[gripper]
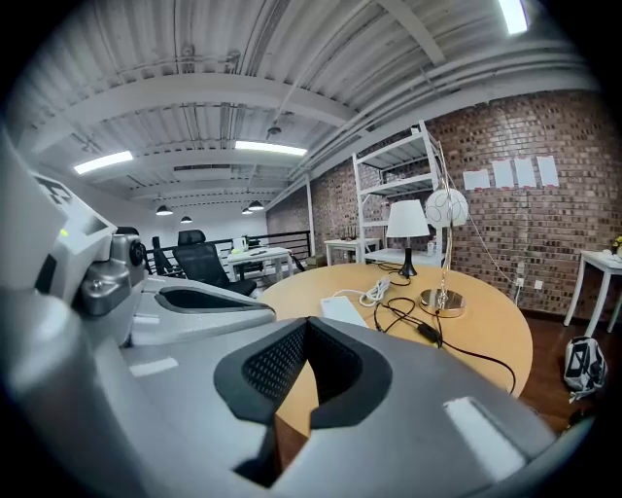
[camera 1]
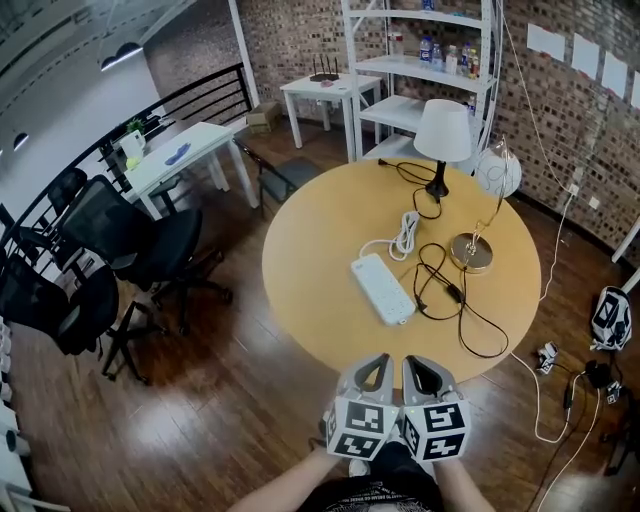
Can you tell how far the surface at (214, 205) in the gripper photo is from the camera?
~15.7 ft.

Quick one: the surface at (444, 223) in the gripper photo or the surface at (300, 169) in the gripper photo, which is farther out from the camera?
The surface at (300, 169) in the gripper photo.

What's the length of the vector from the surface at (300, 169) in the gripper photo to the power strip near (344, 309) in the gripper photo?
~12.4 ft.

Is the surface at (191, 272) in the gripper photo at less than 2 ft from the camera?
No.

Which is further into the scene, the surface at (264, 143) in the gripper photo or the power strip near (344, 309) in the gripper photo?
The surface at (264, 143) in the gripper photo.

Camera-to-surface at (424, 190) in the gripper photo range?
~5.1 ft.

